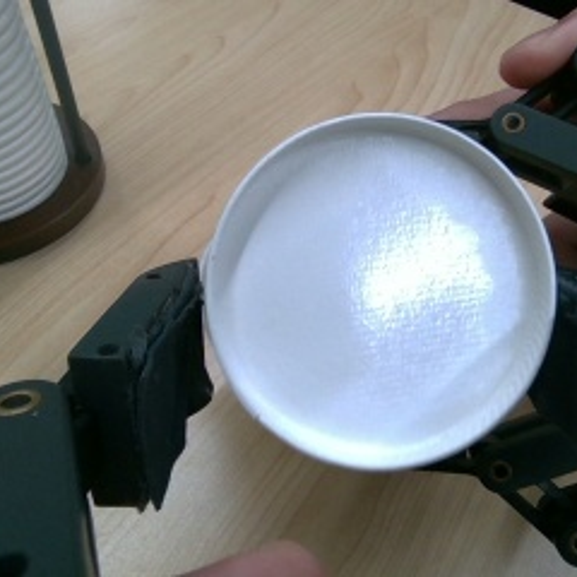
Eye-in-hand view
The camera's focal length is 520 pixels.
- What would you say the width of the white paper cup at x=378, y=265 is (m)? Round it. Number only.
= 0.06
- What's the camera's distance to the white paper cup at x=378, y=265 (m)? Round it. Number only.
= 0.09
